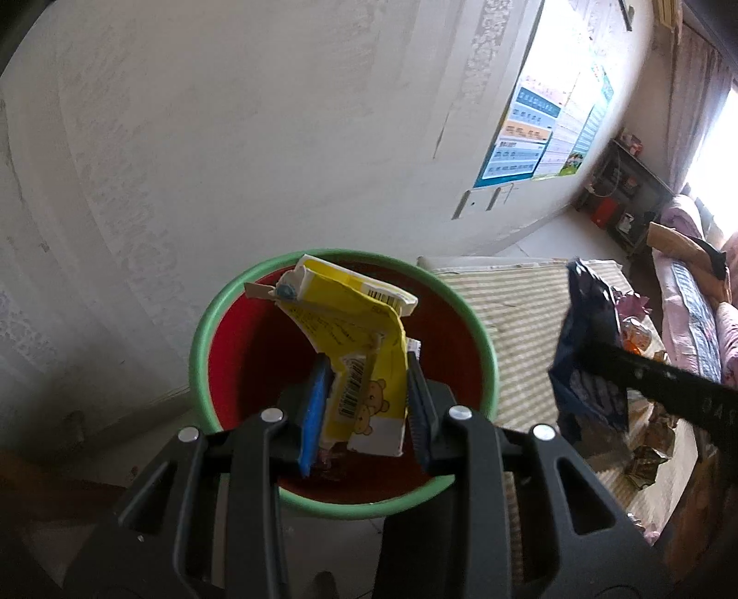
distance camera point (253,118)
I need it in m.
0.238

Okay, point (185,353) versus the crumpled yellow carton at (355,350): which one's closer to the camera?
crumpled yellow carton at (355,350)

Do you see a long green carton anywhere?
no

